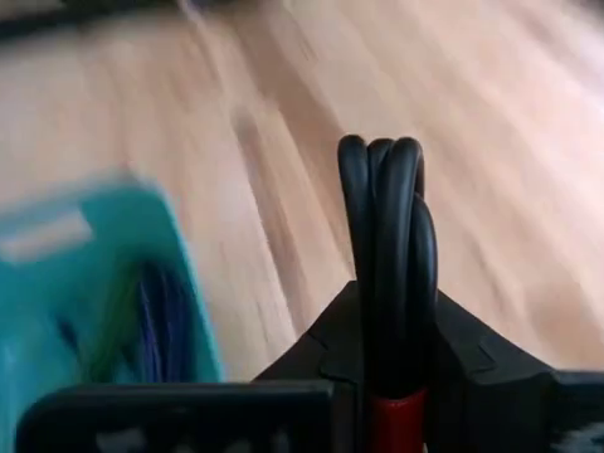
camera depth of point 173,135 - 36.2 centimetres
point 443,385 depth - 6.3 centimetres
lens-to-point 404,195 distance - 7.5 centimetres
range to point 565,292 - 23.1 centimetres
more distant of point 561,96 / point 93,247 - Point 561,96
